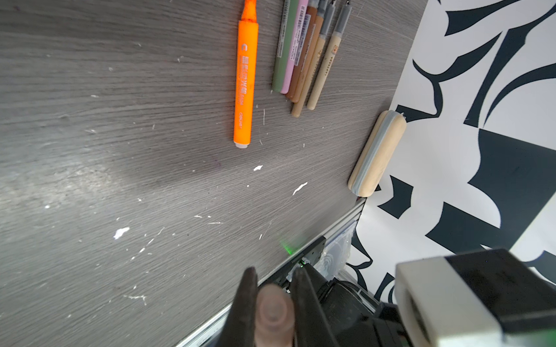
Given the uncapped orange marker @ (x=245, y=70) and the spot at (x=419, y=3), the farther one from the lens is the spot at (x=419, y=3).
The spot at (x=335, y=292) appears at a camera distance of 39.2 centimeters.
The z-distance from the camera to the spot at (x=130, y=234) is 17.7 centimeters.
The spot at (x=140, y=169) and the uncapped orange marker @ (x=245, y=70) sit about 10.7 centimeters from each other.
